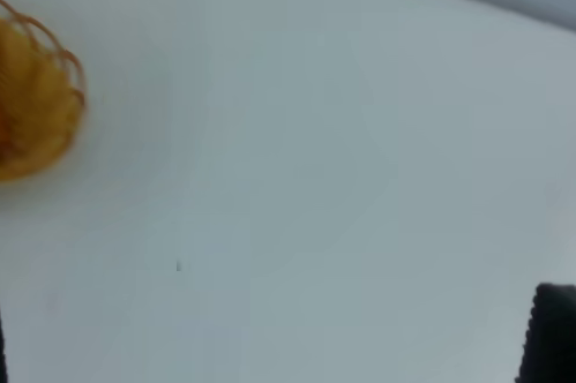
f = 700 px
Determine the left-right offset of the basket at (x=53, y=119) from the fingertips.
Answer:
left by 115 millimeters
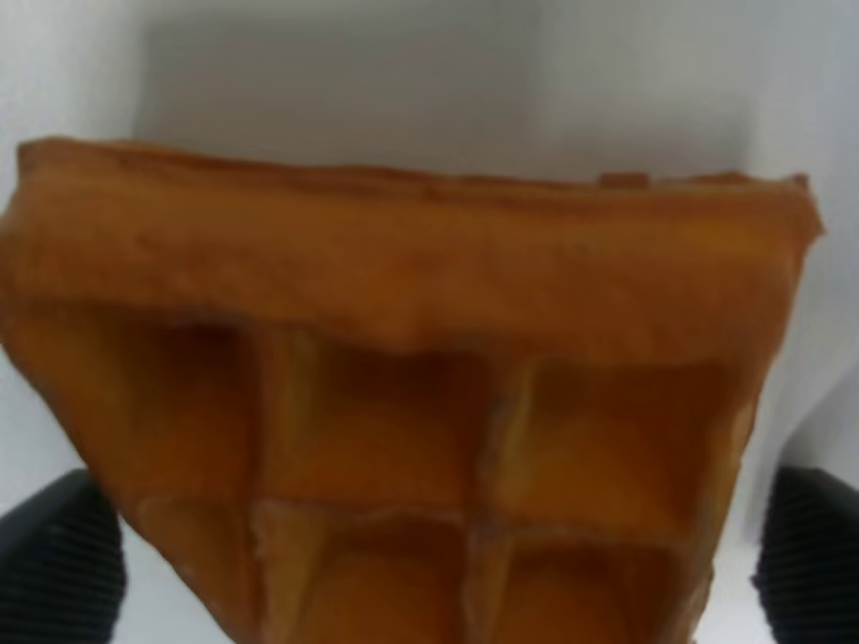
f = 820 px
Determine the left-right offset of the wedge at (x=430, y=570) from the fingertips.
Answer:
left by 3 millimeters
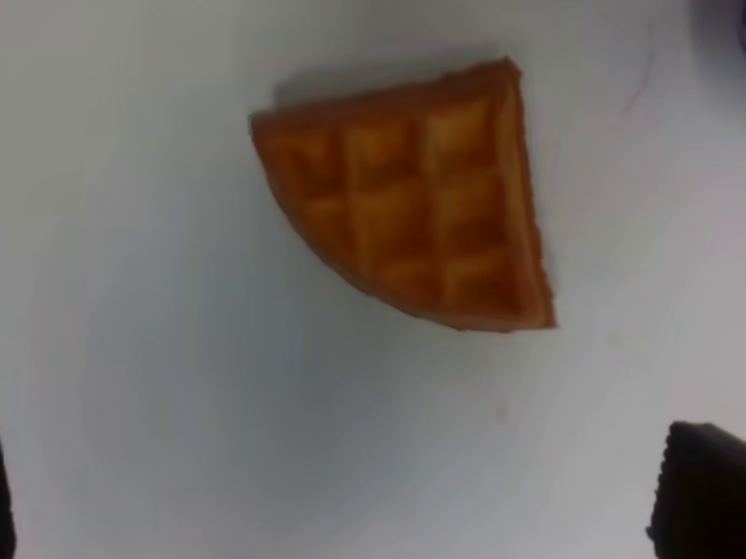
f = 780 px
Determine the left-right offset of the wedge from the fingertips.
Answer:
right by 25 millimeters
